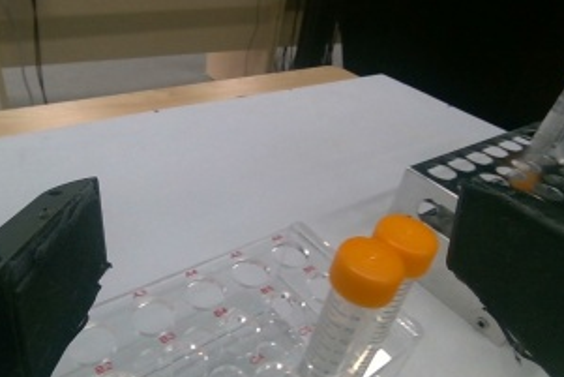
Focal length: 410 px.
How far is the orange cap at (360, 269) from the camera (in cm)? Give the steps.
Actual size ≈ 1.9 cm
Opposite edges: (336, 256), (395, 288)
Apparent size = √((395 - 336)² + (288 - 256)²) = 67 px
Distance = focal length × actual size / apparent size = 410 × 1.9 / 67 = 11.6 cm
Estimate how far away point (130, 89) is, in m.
2.185
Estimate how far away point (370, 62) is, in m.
1.460
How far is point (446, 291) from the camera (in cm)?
26.9
